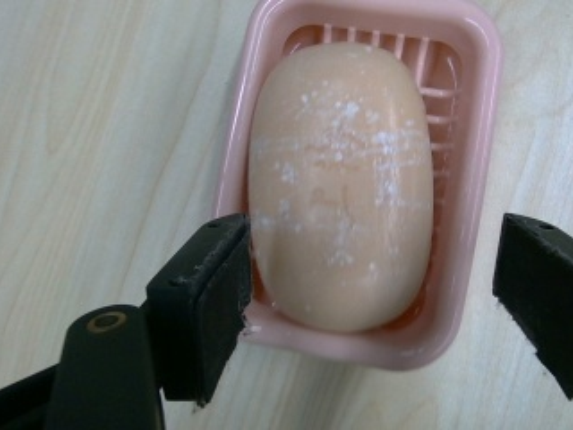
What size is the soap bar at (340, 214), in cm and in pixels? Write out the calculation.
Real size ≈ 8.9 cm
Edges: (340, 43), (340, 330)
Apparent size = 330 − 43 = 287 px
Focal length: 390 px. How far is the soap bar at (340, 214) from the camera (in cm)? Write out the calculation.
Depth = focal length × real size / apparent size = 390 × 8.9 / 287 = 12.1 cm
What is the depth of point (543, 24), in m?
0.154
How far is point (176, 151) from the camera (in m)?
0.163
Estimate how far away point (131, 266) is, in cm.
16.3
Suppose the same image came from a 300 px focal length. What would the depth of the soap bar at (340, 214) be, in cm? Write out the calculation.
Depth = focal length × real size / apparent size = 300 × 8.9 / 287 = 9.3 cm
